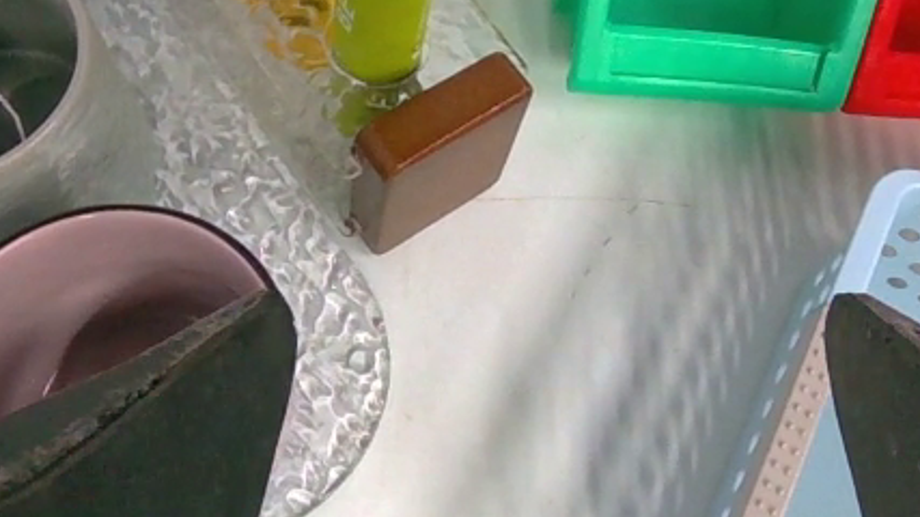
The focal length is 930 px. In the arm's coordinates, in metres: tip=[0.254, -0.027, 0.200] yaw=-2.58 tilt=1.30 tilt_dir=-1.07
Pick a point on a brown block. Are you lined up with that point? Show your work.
Brown block: pixel (436, 143)
Where the gripper would land if lowered straight down: (443, 479)
Offset right in the image ~ -0.014 m
Offset up in the image ~ 0.091 m
Image right, in the arm's axes = (cos(yaw), sin(yaw)) = (cos(-2.58), sin(-2.58)) = (-0.846, -0.533)
Image up, in the arm's axes = (-sin(yaw), cos(yaw)) = (0.533, -0.846)
Move = offset right * image right + offset up * image up = -0.014 * (-0.846, -0.533) + 0.091 * (0.533, -0.846) = (0.060, -0.070) m
New position = tip + move = (0.254, -0.027) + (0.060, -0.070) = (0.314, -0.097) m
Distance to move = sqrt(0.060**2 + (-0.070)**2) = 0.092 m
Lined up (within 0.02 m)? 0.092 >= 0.02, so no
